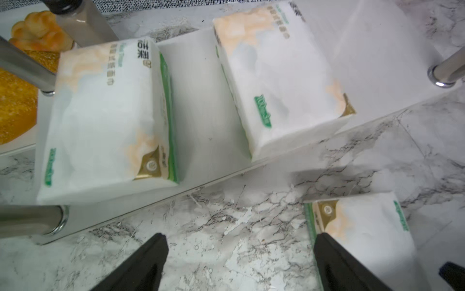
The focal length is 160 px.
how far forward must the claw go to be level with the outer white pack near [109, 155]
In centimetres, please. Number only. 4
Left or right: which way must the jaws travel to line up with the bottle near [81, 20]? left
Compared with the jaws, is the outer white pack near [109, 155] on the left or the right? left
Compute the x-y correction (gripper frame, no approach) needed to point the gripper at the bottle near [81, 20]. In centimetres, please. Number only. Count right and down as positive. -21, -13
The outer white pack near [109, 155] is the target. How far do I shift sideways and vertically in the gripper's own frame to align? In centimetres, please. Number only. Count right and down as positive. -9, -3
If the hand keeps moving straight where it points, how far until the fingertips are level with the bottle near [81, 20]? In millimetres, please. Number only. 206
